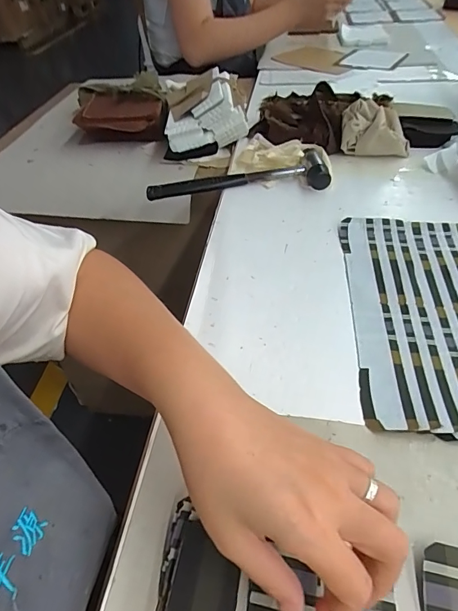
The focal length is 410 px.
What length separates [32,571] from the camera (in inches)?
7.60

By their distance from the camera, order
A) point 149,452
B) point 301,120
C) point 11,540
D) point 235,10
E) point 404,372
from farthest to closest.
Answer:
point 235,10
point 301,120
point 404,372
point 149,452
point 11,540

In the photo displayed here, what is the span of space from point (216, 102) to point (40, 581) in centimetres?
58.9

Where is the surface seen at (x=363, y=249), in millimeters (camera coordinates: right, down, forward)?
(145, -60, 444)

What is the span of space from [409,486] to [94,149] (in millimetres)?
662

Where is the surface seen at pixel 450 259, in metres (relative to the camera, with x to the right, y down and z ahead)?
(0.227, -0.047, 0.422)

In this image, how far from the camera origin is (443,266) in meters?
0.42

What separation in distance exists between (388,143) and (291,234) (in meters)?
0.21

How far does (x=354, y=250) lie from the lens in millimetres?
445

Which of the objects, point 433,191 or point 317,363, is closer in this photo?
point 317,363

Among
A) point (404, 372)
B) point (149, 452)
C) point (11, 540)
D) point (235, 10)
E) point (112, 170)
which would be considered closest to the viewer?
point (11, 540)

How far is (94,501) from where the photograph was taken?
9.33 inches

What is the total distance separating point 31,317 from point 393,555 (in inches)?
9.94

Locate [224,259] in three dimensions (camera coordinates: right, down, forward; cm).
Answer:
(-0.5, -5.0, 44.2)

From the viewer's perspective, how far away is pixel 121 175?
650 millimetres

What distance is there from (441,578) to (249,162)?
0.50 m

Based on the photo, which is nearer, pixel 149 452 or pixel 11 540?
pixel 11 540

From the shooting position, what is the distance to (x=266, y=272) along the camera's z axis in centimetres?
42.8

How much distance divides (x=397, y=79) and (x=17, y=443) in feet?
2.70

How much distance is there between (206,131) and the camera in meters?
0.63

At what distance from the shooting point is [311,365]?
0.34 metres

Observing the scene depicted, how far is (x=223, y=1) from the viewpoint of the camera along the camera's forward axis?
1003 mm

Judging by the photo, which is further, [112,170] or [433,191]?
[112,170]
